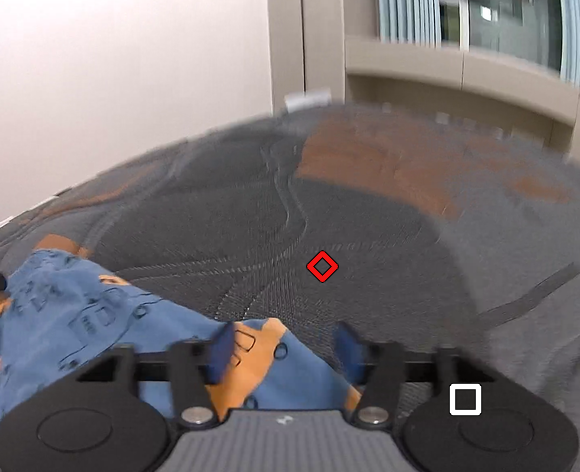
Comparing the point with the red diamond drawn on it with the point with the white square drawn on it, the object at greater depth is the point with the red diamond drawn on it.
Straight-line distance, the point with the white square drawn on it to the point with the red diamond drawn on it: 9 inches.
